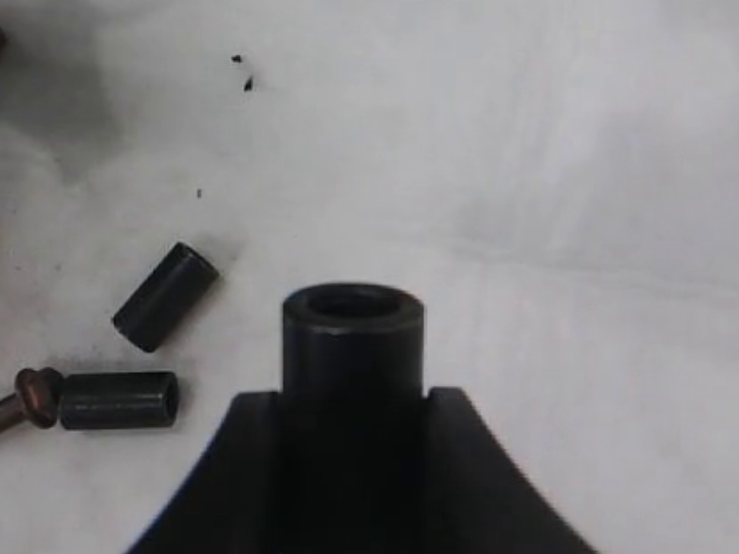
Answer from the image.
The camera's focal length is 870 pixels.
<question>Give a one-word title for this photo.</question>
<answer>Cylinders</answer>
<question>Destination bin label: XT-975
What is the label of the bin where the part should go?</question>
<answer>The destination bin label is XT-975.</answer>
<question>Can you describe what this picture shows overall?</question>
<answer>A dark gripper at the bottom of the view holds a black hollow cylinder over a pale, slightly creased surface. Two more black cylinders lie on the left, one of them next to a copper-coloured metal piece. A few small dark specks are scattered on the surface near the top.</answer>
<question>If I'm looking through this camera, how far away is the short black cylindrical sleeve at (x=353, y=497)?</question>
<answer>Around 11 centimetres</answer>
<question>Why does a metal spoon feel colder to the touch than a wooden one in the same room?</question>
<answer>Metal conducts heat away from your hand faster than wood does.</answer>
